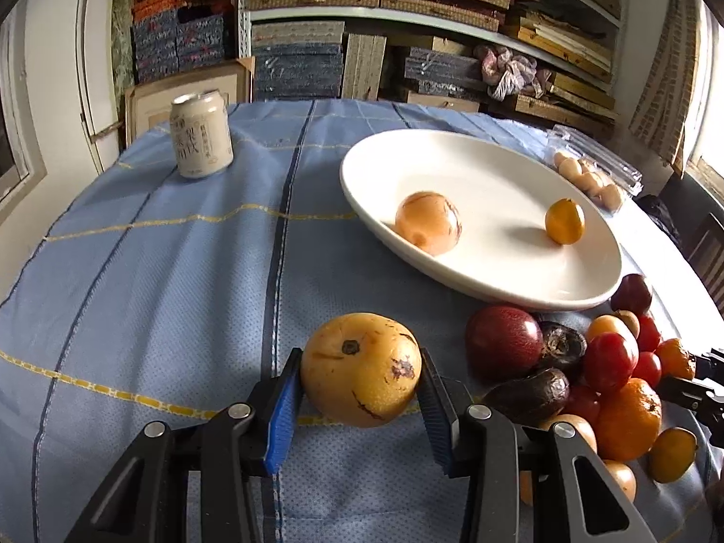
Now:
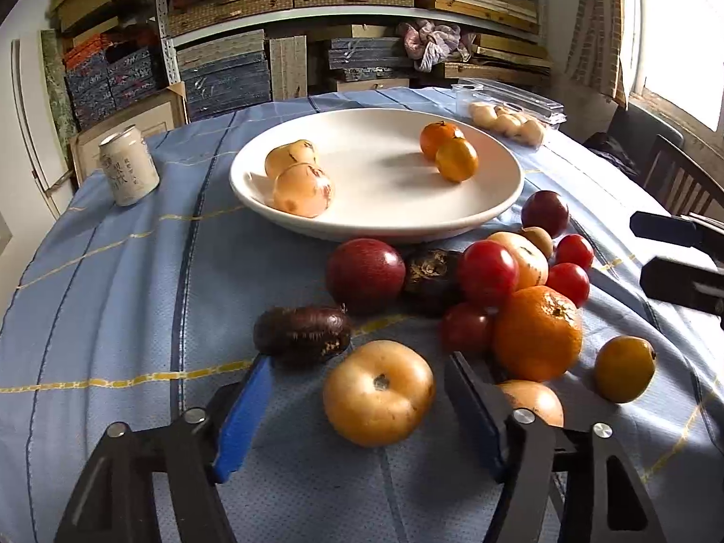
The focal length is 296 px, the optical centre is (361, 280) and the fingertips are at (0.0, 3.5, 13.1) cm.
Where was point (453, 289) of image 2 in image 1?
[571, 369]
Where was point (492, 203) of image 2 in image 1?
[601, 284]
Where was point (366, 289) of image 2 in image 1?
[511, 360]
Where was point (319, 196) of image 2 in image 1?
[452, 237]
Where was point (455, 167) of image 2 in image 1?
[565, 231]
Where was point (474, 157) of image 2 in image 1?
[583, 226]
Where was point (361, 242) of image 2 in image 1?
[510, 311]
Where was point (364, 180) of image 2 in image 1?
[478, 221]
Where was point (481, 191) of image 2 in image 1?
[583, 262]
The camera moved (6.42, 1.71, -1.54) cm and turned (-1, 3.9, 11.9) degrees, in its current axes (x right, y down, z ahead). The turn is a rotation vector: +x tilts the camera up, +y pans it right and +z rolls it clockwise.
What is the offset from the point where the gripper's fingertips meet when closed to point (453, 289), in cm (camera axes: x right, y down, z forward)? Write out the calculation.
In image 1: (571, 369)
Lens distortion: too large to triangulate
Depth ≈ 15.1 cm
Right of the camera = (x − centre x) × depth ÷ focal length = (453 − 361) × 15.1 ÷ 296 = 4.7 cm
Down from the camera = (y − centre y) × depth ÷ focal length = (289 − 280) × 15.1 ÷ 296 = 0.5 cm
Offset = (right, down, depth) − fingertips = (4.7, 0.5, 15.1) − (0.0, 3.5, 13.1) = (4.7, -3.0, 2.0) cm
Is that point where the fingertips would close? no
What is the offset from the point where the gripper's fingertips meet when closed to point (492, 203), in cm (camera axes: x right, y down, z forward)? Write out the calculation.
In image 1: (601, 284)
Lens distortion: too large to triangulate
Depth ≈ 20.4 cm
Right of the camera ≈ 10.0 cm
Down from the camera ≈ -5.9 cm
Offset = (right, down, depth) − fingertips = (10.0, -5.9, 20.4) − (0.0, 3.5, 13.1) = (10.0, -9.4, 7.3) cm
Is that point where the fingertips would close? no
